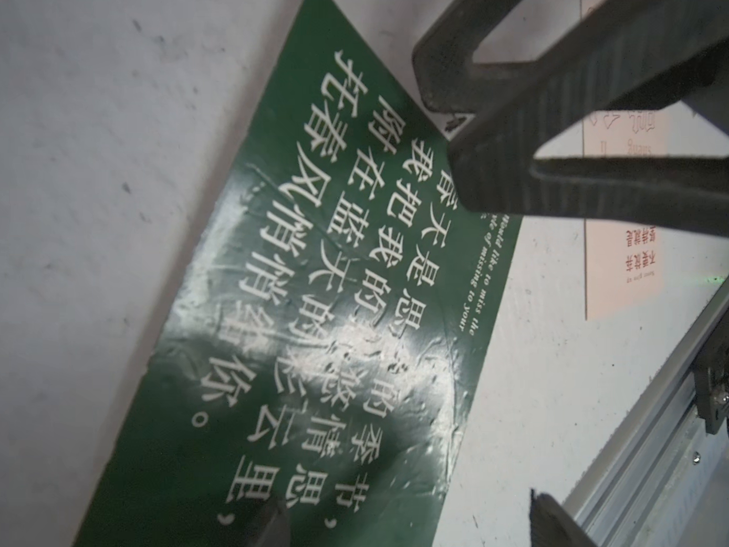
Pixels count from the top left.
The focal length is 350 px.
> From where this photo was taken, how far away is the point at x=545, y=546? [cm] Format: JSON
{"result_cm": 7.4}
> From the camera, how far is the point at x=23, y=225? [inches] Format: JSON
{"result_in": 2.9}
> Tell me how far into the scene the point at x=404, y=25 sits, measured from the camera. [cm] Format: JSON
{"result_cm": 11.9}
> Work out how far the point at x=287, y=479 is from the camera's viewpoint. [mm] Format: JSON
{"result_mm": 101}
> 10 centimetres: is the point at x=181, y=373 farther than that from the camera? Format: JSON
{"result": false}
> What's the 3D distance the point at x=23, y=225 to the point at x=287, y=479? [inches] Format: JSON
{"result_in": 3.3}
